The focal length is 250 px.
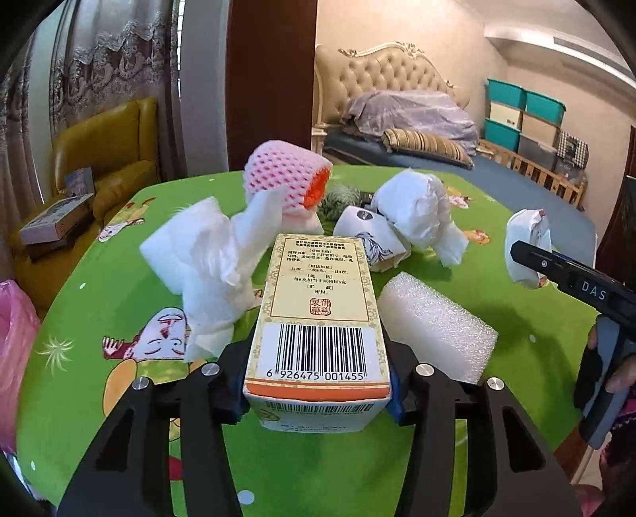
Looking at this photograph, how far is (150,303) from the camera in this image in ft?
0.621

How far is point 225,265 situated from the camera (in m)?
0.144

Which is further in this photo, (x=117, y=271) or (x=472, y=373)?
(x=117, y=271)

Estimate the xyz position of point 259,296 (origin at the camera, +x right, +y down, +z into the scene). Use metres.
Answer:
(-0.052, 0.029, 0.206)

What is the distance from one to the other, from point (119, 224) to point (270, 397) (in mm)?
416

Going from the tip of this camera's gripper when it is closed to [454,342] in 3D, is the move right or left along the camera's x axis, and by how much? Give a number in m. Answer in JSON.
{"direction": "right", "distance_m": 0.075}

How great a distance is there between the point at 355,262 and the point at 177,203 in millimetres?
364

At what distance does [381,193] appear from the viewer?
234 millimetres

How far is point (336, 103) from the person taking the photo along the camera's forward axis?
165.7 cm

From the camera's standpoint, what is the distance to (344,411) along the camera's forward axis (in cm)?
7.6

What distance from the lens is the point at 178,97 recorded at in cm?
110.5

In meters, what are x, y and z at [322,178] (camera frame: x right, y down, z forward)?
(0.002, -0.084, 0.236)

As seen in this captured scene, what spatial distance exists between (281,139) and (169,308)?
0.679m

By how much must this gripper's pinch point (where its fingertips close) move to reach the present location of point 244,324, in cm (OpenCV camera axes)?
(-6.0, 1.4, 5.2)

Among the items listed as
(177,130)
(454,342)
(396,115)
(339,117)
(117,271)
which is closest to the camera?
(454,342)

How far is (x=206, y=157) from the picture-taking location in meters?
1.347

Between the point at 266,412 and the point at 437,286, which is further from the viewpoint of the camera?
the point at 437,286

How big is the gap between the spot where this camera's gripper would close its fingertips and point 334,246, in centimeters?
4.5

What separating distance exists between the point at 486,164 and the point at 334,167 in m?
1.747

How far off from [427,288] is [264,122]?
2.359 ft

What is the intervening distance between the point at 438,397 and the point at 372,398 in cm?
2.2

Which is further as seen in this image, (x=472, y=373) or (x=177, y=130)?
(x=177, y=130)

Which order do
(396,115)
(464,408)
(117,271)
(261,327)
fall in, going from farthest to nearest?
1. (396,115)
2. (117,271)
3. (261,327)
4. (464,408)

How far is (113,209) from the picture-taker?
691 millimetres

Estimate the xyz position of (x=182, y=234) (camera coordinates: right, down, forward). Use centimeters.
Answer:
(-9.0, -1.9, 14.1)

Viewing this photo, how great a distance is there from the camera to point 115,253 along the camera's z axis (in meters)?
0.247

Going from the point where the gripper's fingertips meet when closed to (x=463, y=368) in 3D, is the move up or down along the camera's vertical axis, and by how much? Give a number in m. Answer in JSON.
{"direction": "down", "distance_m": 0.021}
